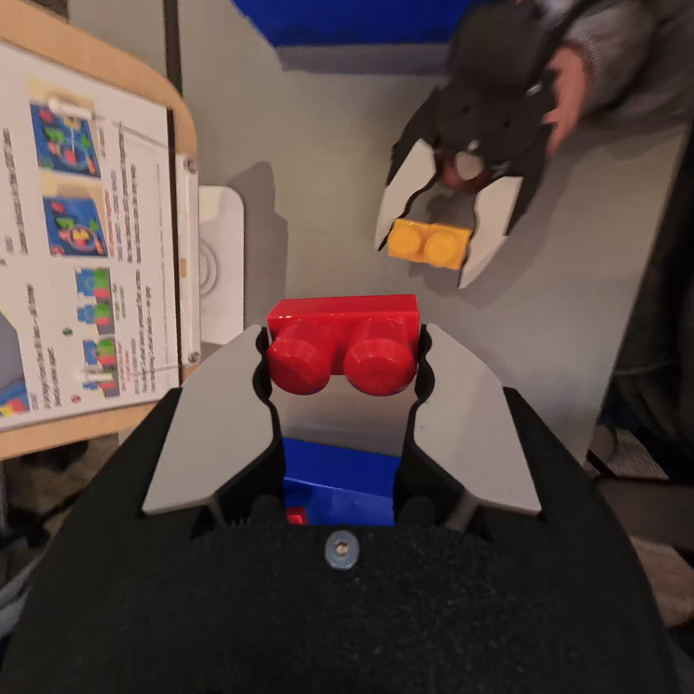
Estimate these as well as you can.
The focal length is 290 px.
the camera and the red two-stud block at (341, 320) less than 2in apart?
a: Yes
b: No
b
the camera and the instruction board at (82, 224) less than 20in apart?
a: Yes
b: No
a
the camera and the spot at pixel (36, 242) less than 7in apart?
a: Yes
b: No
b
the camera and the yellow blocks at (428, 243) less than 4in apart?
a: No
b: Yes
a
